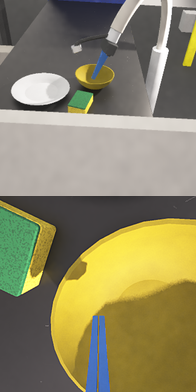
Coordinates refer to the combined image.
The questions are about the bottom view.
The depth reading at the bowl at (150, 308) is 17.5 cm.
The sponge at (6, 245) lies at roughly 14.0 cm from the camera.
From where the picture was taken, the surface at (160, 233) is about 11.9 cm away.
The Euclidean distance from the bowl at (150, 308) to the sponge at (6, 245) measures 14.4 cm.
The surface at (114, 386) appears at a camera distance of 17.0 cm.
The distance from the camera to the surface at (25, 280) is 15.6 cm.
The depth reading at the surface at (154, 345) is 18.7 cm.
